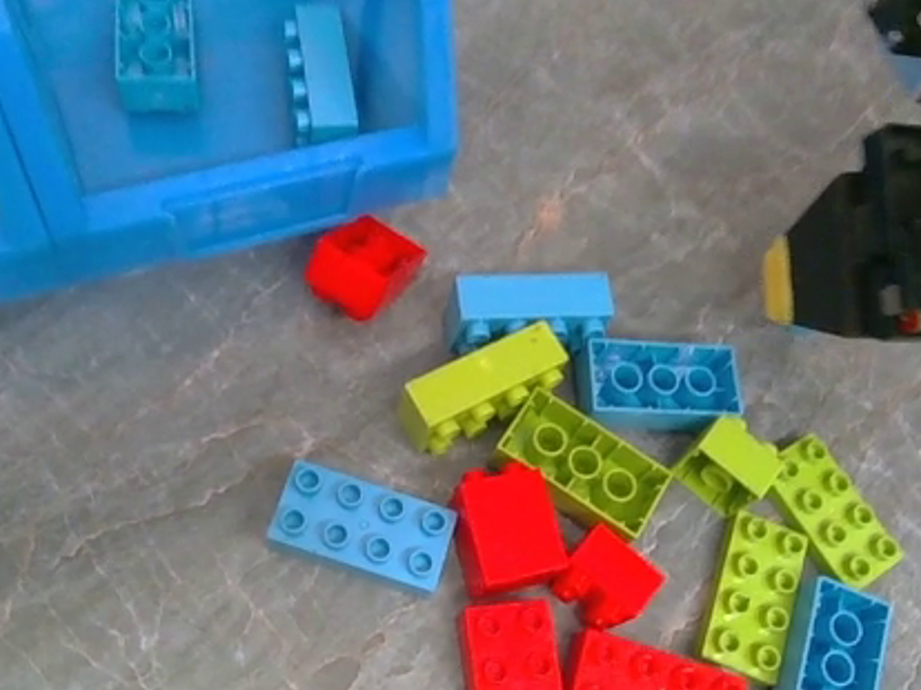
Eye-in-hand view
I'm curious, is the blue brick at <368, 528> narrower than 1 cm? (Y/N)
N
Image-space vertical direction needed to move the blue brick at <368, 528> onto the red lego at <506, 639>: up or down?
down
